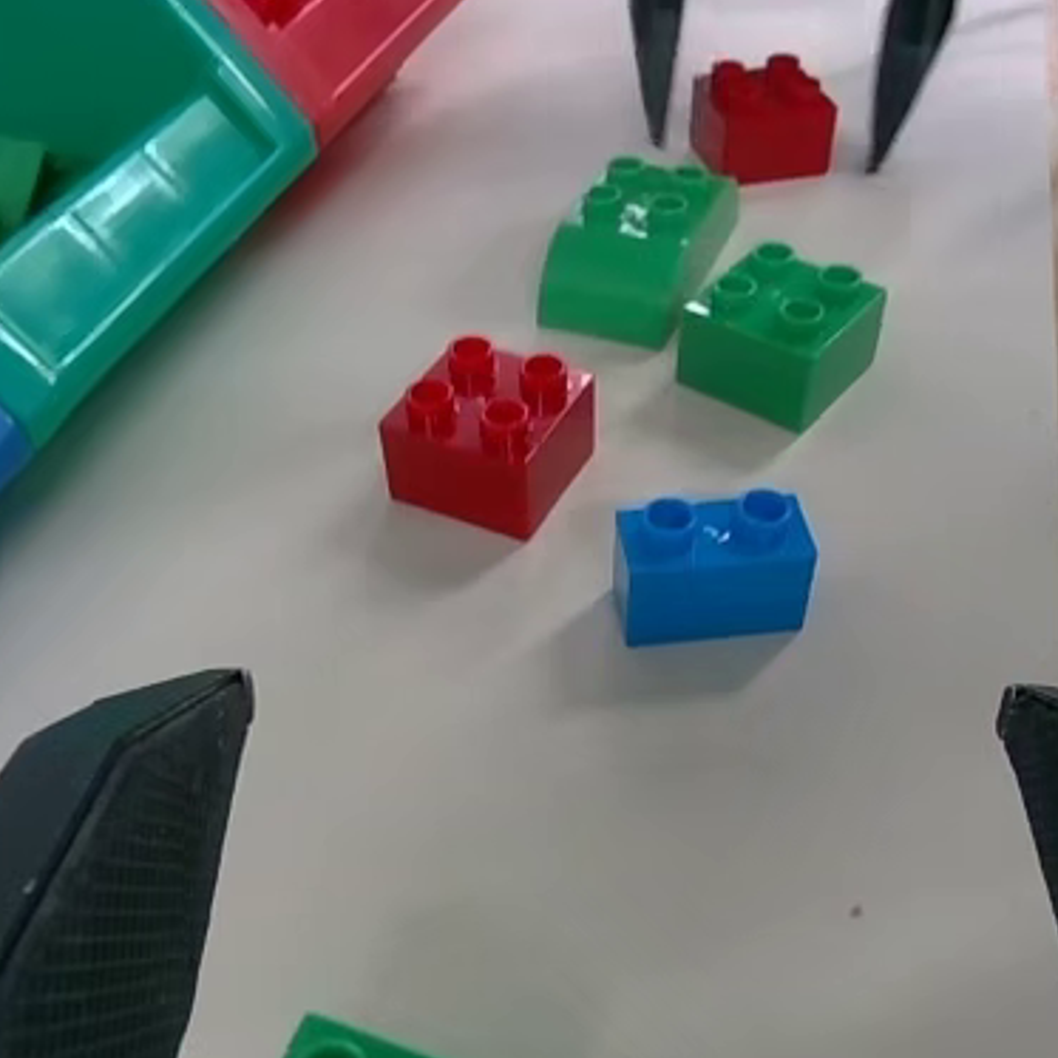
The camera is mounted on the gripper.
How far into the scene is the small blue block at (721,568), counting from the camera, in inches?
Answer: 7.4 in
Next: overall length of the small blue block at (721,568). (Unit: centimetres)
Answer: 3.4 cm
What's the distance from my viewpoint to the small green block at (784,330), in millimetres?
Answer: 230 mm
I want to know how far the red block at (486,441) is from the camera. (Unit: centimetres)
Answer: 20.9 cm
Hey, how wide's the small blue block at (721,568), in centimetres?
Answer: 2.3 cm
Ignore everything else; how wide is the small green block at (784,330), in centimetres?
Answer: 4.0 cm
